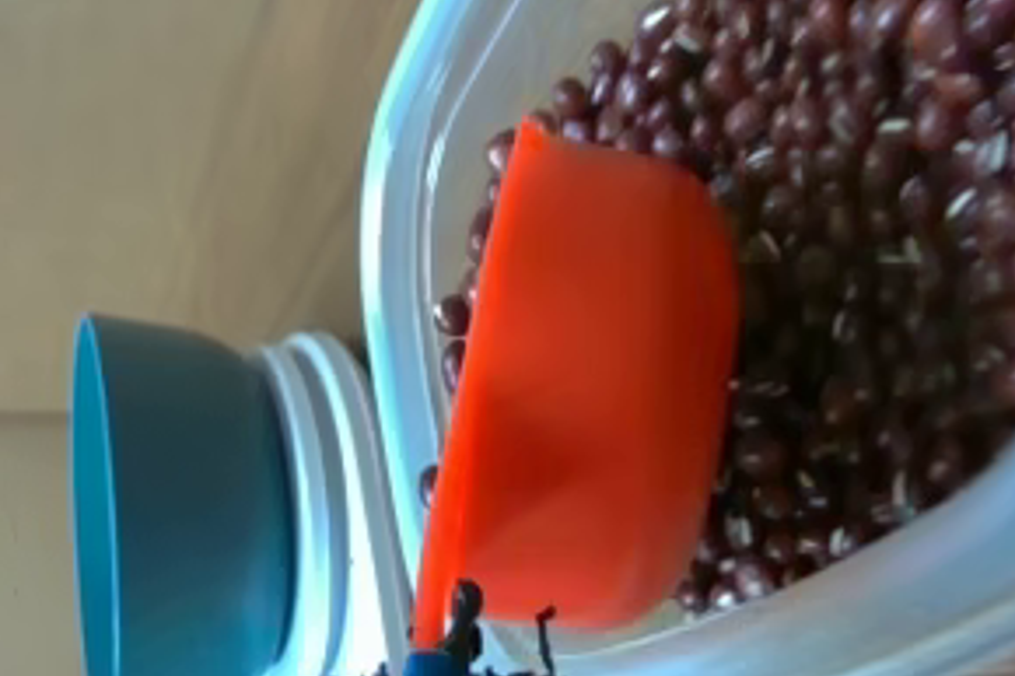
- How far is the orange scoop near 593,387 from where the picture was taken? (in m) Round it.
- About 0.12 metres
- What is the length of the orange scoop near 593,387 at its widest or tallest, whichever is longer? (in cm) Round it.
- About 5 centimetres
